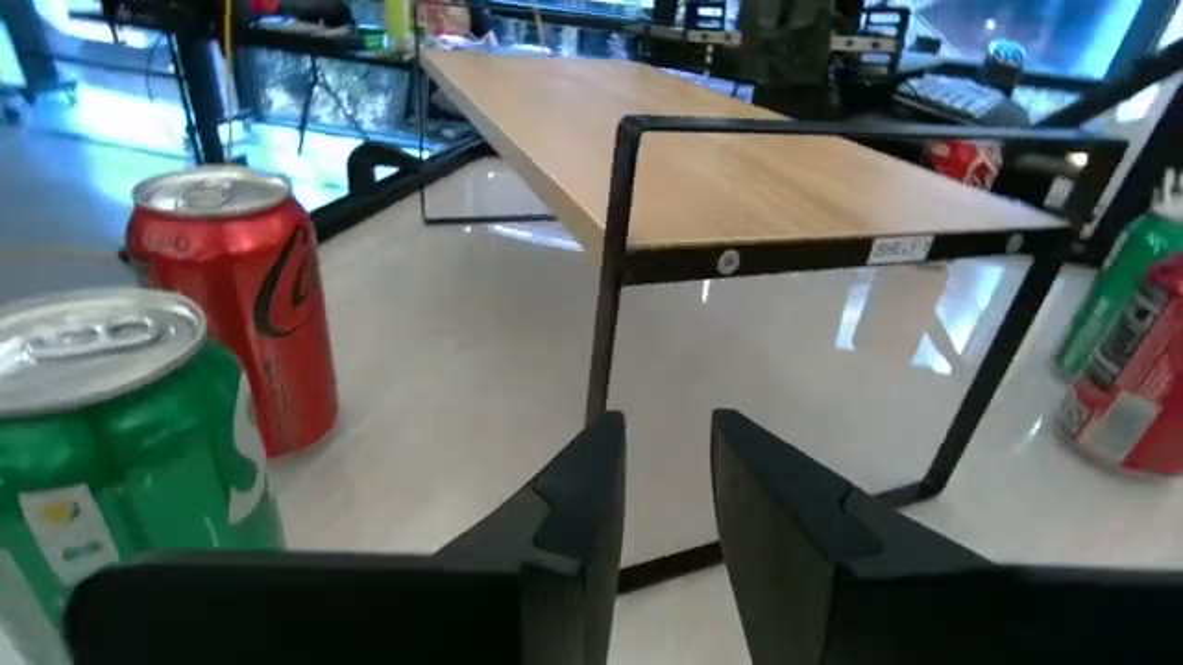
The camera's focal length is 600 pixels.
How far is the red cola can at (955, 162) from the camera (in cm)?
52.3
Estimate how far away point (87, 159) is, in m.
2.948
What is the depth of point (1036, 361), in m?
0.442
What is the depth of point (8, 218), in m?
2.343
